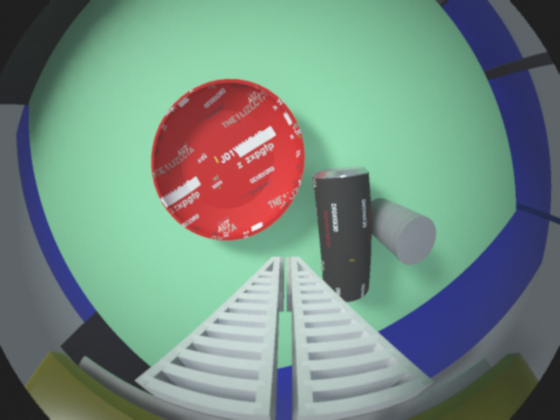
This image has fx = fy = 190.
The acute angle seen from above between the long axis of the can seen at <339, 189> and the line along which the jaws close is 82 degrees.
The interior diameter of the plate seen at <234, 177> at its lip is 0.157 m.
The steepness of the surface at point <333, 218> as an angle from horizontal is 35 degrees.
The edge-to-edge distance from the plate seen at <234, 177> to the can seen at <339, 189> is 0.009 m.
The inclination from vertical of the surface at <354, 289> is 85 degrees.
